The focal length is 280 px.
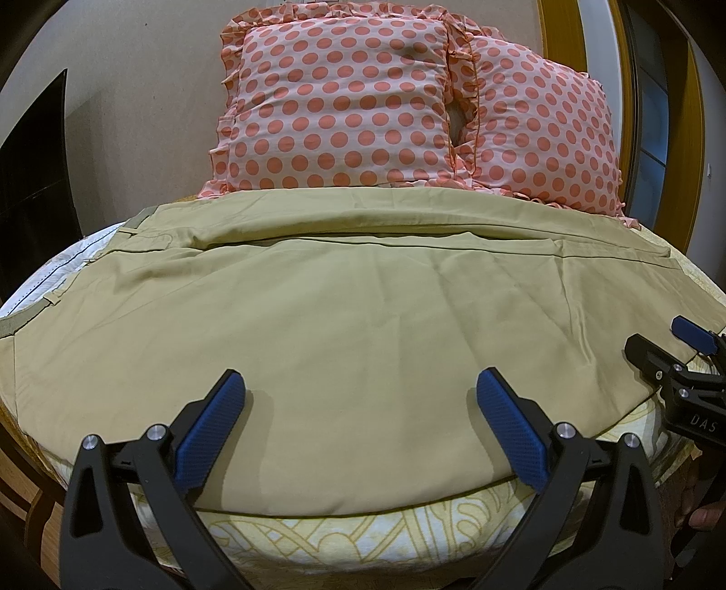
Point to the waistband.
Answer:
(55, 304)

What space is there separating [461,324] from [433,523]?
10.6 cm

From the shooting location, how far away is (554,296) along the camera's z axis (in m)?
0.171

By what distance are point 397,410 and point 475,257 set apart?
0.156 meters

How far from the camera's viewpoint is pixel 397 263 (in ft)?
0.674

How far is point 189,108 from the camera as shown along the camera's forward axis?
0.456m

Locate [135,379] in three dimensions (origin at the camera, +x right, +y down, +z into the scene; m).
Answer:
(-0.120, 0.043, 0.106)

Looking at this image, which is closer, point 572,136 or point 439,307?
point 439,307

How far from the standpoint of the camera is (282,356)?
0.427ft

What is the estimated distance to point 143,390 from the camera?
0.332ft

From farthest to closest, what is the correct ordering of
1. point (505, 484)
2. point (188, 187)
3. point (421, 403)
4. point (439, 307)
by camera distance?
point (188, 187)
point (439, 307)
point (421, 403)
point (505, 484)

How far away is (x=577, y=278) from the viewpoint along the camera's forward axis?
194mm

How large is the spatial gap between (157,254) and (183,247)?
0.100 feet

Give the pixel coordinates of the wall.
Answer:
(150, 91)

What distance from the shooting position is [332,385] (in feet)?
0.382

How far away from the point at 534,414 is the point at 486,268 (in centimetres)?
14.5

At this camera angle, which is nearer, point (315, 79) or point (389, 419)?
point (389, 419)

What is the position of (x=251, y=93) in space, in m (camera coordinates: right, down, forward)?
(-0.209, -0.384, 0.387)

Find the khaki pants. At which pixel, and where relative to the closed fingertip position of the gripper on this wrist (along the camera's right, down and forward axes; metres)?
[354,318], offset (-0.004, -0.023, 0.024)

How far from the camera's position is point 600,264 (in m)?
0.218
